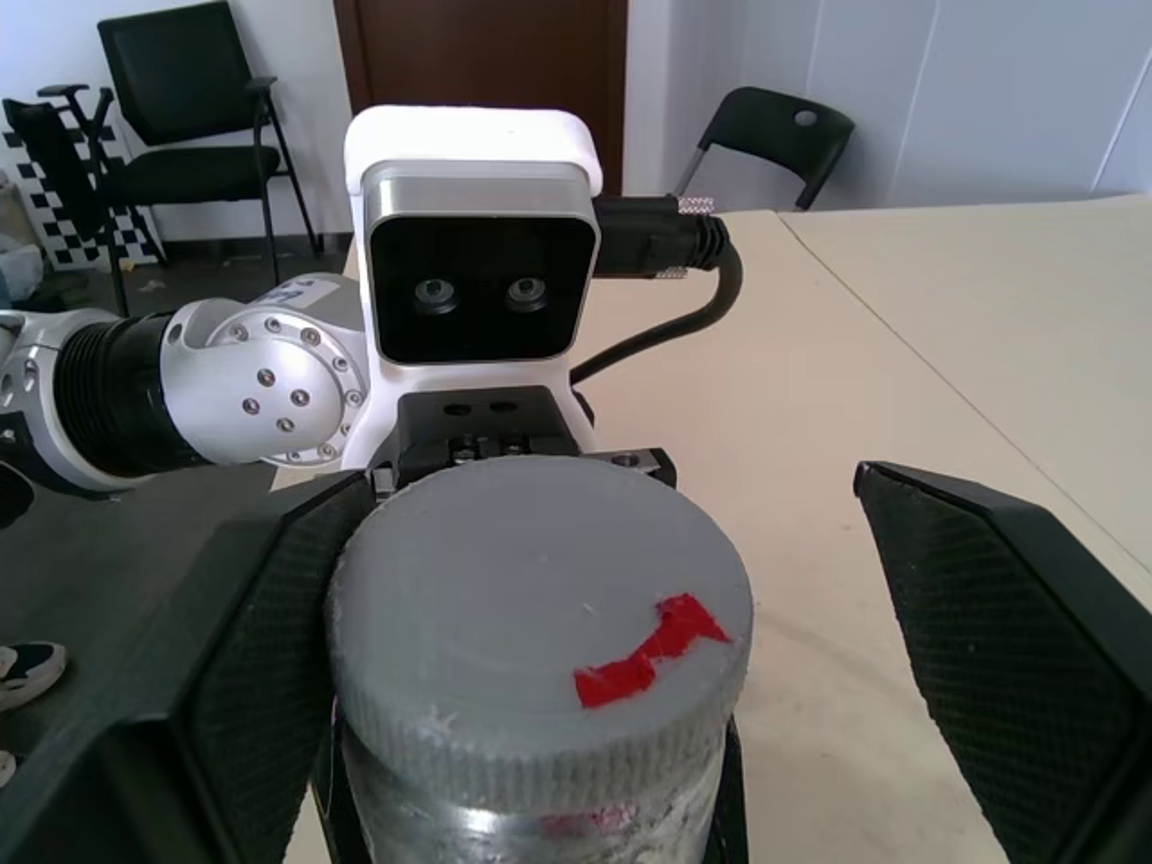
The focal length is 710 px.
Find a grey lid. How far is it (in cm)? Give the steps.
Pixel: (510, 575)
Edge pixels: (330, 634), (751, 634)
Size in pixels = 751 - 330 = 421 px
True size ≈ 4.3 cm
Distance = focal length · true size / size in pixels = 710 · 4.3 / 421 = 7.3 cm
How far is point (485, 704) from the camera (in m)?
0.065
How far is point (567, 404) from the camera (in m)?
0.169
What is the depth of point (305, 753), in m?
0.072
